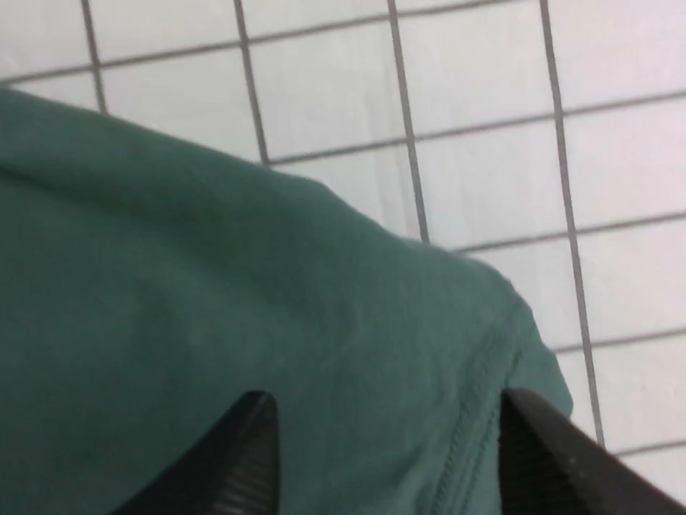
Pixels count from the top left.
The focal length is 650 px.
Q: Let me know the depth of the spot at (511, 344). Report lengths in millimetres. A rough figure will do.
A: Approximately 196 millimetres.
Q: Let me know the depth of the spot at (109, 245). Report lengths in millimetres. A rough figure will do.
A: Approximately 195 millimetres.
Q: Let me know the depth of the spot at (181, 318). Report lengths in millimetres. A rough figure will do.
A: Approximately 192 millimetres.
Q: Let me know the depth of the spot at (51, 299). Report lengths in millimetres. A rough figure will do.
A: Approximately 194 millimetres.
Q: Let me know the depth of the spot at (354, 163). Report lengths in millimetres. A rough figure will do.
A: Approximately 205 millimetres.
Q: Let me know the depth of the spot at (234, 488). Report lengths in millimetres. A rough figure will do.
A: Approximately 85 millimetres.
